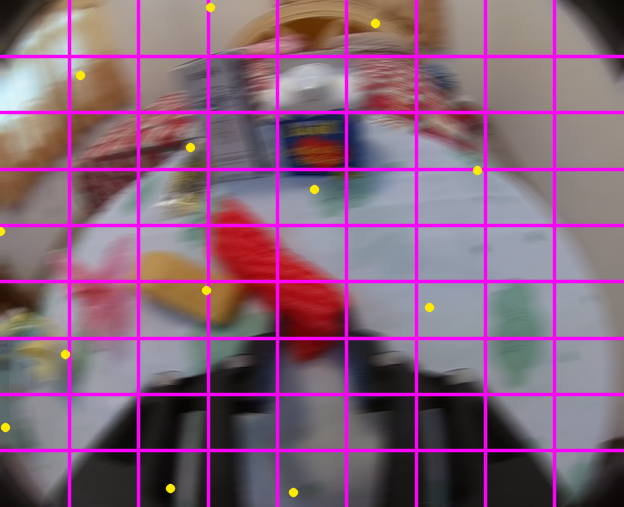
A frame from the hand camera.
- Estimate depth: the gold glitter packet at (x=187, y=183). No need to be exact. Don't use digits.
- twenty-two centimetres
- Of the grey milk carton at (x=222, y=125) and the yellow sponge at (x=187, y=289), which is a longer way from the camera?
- the grey milk carton
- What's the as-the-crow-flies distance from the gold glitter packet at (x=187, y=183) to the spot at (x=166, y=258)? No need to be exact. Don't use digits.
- twelve centimetres
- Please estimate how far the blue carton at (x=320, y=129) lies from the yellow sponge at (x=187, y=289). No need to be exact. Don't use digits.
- fifteen centimetres
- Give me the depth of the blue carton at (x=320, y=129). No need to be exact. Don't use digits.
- seventeen centimetres
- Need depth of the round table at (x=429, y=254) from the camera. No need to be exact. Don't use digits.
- fourteen centimetres
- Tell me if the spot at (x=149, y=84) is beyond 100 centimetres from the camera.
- yes
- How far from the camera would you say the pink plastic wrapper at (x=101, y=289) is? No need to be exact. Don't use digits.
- thirteen centimetres
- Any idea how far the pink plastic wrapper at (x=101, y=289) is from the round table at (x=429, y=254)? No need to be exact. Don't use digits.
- twenty-four centimetres
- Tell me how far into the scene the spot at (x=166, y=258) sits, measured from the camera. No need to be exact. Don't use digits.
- thirteen centimetres
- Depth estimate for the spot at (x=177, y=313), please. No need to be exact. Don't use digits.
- fourteen centimetres
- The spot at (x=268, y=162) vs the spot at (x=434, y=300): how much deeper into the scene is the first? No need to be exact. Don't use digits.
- eleven centimetres
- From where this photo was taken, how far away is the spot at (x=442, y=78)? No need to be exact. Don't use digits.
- one hundred twenty-one centimetres
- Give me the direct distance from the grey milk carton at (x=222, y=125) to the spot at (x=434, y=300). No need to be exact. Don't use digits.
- twenty-one centimetres
